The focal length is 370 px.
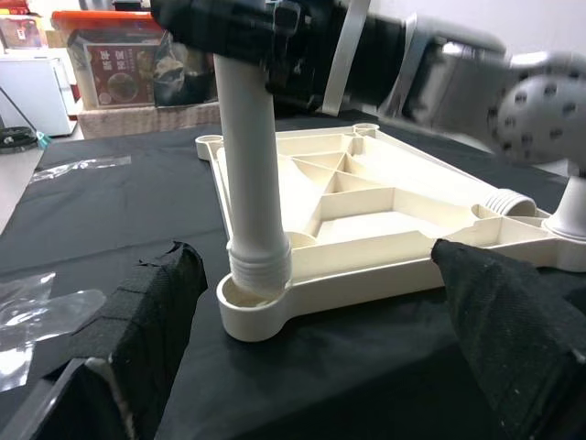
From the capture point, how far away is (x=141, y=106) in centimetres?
128.0

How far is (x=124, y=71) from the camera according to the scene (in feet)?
4.01

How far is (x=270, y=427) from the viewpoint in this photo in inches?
9.66

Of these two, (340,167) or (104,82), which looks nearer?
(340,167)

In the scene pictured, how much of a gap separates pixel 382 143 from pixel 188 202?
0.38 m

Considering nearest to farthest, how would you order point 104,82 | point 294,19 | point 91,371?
1. point 91,371
2. point 294,19
3. point 104,82

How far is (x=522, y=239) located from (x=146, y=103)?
1.24 m

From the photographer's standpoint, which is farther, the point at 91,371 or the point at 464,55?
the point at 464,55

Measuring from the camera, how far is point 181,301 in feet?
0.28

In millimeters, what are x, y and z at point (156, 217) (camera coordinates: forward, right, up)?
(515, -194, -1)

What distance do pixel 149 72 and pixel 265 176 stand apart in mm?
1205

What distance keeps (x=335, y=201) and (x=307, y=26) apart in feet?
1.03

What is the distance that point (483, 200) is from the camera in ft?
1.52

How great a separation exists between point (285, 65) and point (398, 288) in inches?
9.01

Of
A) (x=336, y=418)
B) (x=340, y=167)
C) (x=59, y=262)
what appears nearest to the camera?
(x=336, y=418)

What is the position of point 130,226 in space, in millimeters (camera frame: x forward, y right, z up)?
(492, -219, -13)

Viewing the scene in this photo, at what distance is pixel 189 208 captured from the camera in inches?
21.12

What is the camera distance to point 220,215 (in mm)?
513

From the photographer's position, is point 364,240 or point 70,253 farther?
point 70,253

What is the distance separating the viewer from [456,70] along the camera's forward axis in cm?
19.2

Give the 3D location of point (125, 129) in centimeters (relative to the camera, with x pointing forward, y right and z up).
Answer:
(124.2, -57.0, 29.2)

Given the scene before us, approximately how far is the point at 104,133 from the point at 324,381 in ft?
3.98

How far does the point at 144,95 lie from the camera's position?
1273mm
